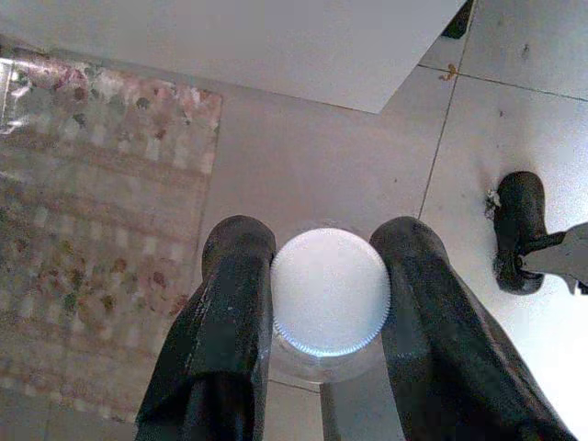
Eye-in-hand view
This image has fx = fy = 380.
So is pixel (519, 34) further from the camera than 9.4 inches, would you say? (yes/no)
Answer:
Yes.
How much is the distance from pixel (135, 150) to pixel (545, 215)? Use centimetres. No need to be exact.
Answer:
72 centimetres.
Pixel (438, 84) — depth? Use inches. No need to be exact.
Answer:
24 inches.
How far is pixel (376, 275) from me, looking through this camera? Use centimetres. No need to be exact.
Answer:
9 centimetres.
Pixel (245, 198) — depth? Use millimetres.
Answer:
660 millimetres.
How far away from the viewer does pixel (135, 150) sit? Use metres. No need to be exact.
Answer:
0.66 metres.
